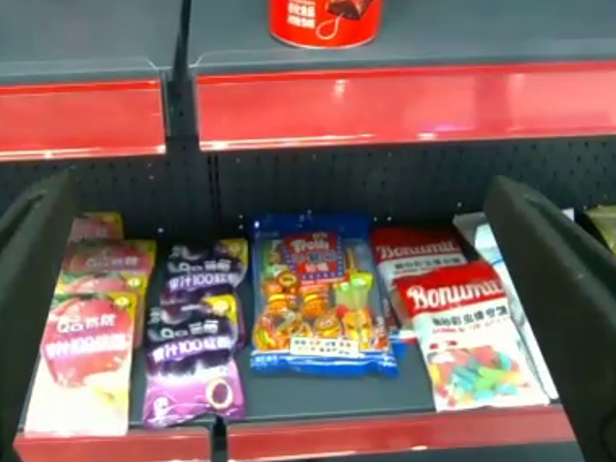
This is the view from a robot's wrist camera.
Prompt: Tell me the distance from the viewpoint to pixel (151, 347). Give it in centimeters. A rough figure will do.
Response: Around 60 centimetres.

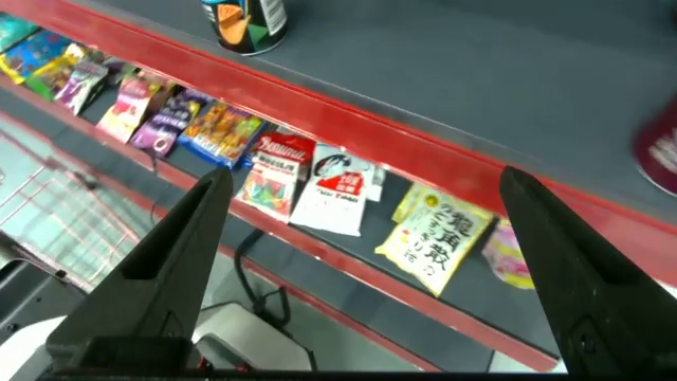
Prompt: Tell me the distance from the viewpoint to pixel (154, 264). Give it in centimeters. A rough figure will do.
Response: Around 8 centimetres.

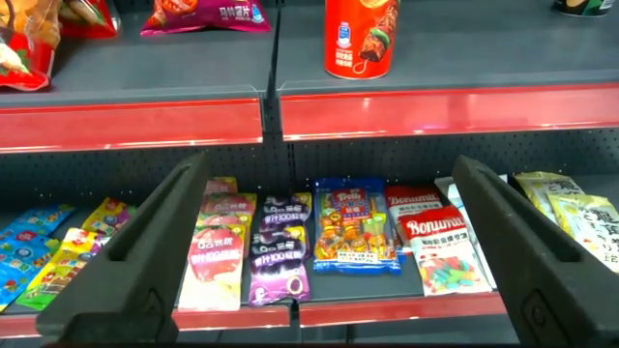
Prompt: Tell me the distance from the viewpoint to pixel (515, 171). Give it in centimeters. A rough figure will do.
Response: Around 78 centimetres.

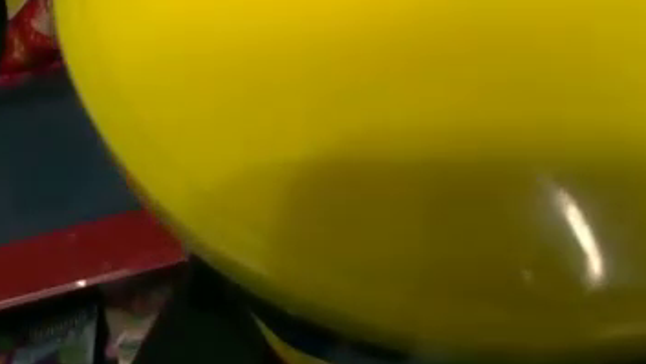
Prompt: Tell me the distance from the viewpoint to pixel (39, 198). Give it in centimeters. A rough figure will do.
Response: Around 40 centimetres.

